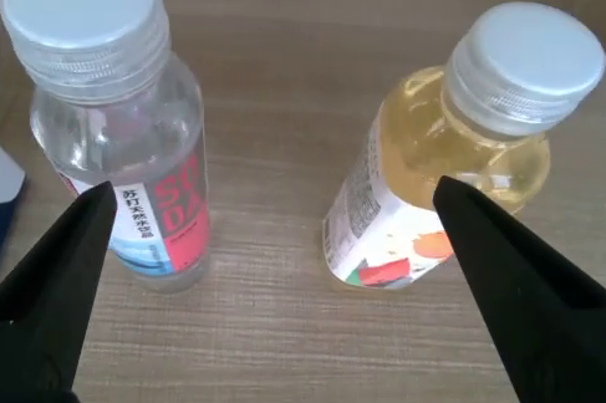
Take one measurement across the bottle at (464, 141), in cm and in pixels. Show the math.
Actual size ~ 17.3 cm
Endpoints: (325, 255), (594, 36)
Size in pixels = sqrt((594 - 325)**2 + (255 - 36)**2) = 347 px
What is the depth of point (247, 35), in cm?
37.7
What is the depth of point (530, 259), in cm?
8.6
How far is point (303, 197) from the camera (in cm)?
30.9
